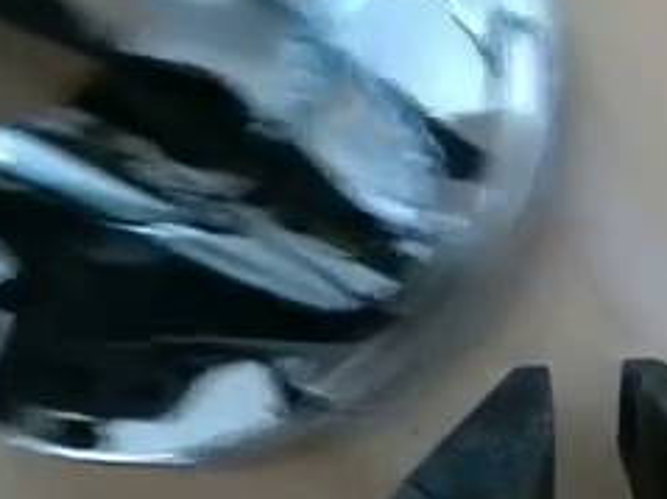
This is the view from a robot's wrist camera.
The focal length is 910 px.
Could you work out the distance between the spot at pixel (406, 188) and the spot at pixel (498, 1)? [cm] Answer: The spot at pixel (406, 188) and the spot at pixel (498, 1) are 2.8 cm apart.
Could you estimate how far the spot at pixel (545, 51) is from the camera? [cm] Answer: Relative to the camera, the spot at pixel (545, 51) sits at a depth of 11.7 cm.
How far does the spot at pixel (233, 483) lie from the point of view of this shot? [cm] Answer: The distance from the camera to the spot at pixel (233, 483) comes out to 12.5 cm.
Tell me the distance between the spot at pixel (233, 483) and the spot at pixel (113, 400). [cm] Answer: The vector from the spot at pixel (233, 483) to the spot at pixel (113, 400) has a length of 1.9 cm.
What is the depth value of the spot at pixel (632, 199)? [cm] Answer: Looking through the camera, the spot at pixel (632, 199) is about 11.1 cm away.
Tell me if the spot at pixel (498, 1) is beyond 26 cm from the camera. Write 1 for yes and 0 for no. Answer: 0
